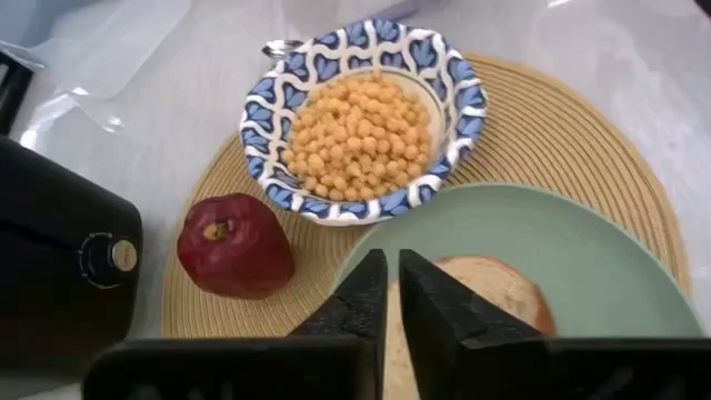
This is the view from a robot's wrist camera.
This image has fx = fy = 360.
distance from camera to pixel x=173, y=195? 340 millimetres.
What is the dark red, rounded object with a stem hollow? It is a red apple.
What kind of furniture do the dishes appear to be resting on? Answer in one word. Table
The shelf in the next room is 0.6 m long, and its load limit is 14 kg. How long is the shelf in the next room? The shelf in the next room is 0.6 m long.
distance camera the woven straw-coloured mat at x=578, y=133 274 millimetres.
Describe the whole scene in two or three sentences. A patterned blue and white bowl full of small round tan pieces sits on a round woven mat, beside a dark red apple. A pale green plate with a piece of bread on it is partly hidden by the black gripper in the foreground. A black object with a knob stands at the left, and some clear plastic lies near the top left.
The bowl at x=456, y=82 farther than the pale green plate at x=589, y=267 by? 46 millimetres.
